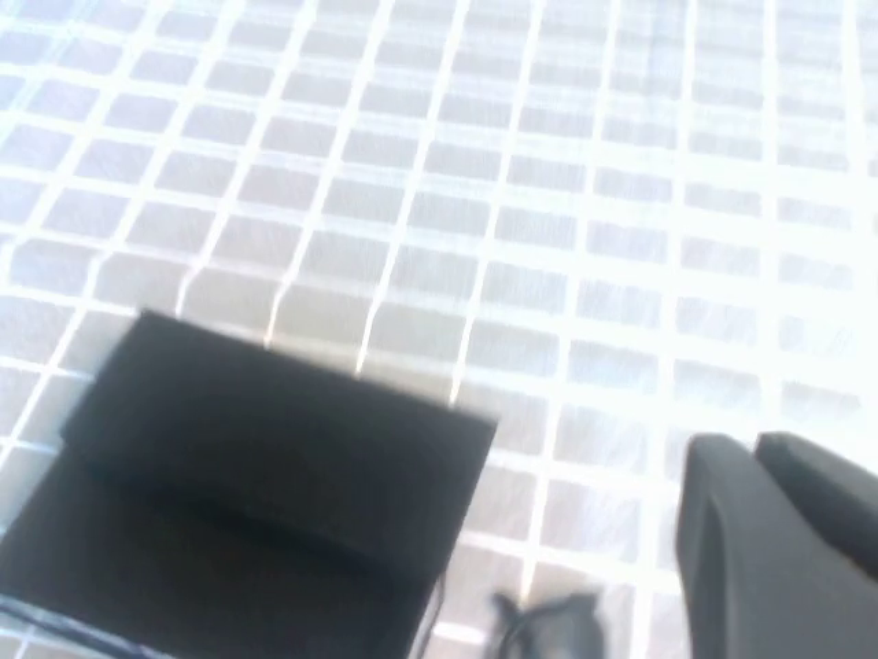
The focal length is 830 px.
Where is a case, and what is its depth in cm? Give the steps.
Location: (262, 481)
Opposite edges: (53, 462), (443, 584)
Span in pixels = √((443 - 53)² + (584 - 462)²) = 409 px
Physical span ≈ 16.7 cm
Distance = focal length × physical span / span in pixels = 830 × 16.7 / 409 = 33.9 cm
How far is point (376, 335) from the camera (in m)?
0.42
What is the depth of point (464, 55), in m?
0.54
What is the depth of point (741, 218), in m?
0.47
